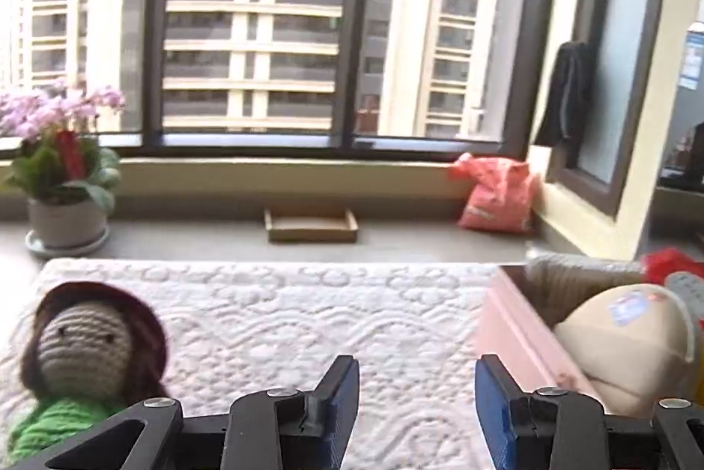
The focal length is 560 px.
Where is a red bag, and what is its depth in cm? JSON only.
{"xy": [502, 199], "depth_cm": 196.6}
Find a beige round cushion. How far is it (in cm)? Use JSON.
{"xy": [635, 340], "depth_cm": 25.4}
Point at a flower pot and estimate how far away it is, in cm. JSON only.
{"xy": [61, 226], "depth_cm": 138.5}
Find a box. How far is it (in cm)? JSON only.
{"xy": [510, 330], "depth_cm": 30.8}
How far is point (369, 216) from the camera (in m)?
1.990
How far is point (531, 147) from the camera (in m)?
2.089
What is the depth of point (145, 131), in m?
1.742
